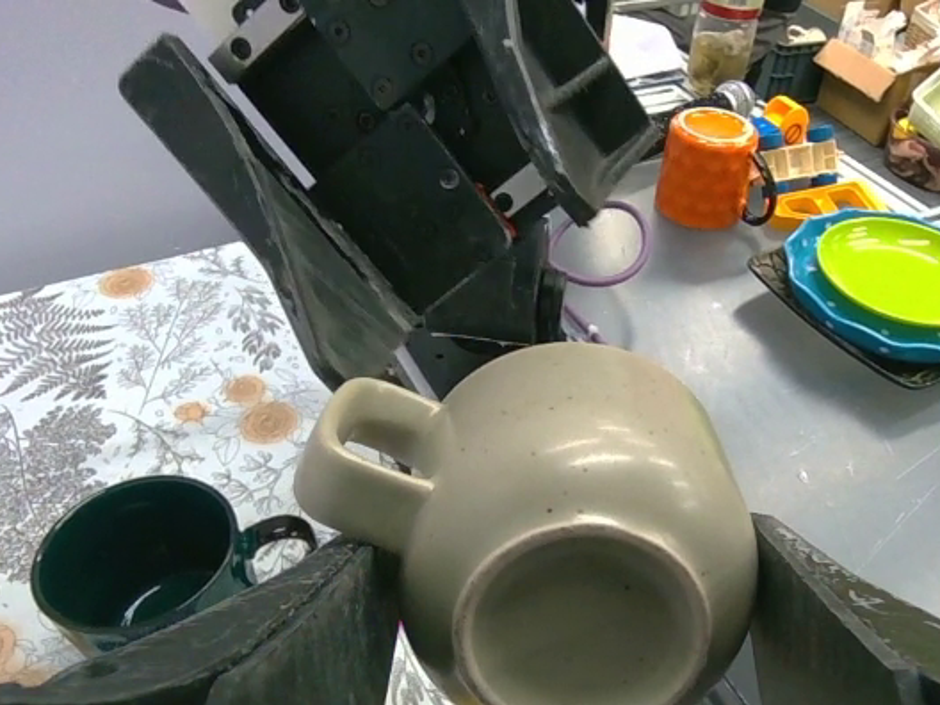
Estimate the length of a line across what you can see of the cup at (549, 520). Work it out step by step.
True span ≈ 6.5 cm
Endpoints: (451, 391), (690, 704)
Apparent span = √((690 - 451)² + (704 - 391)²) = 394 px
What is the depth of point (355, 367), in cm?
17.7
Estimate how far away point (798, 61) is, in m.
2.709
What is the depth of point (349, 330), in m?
0.187
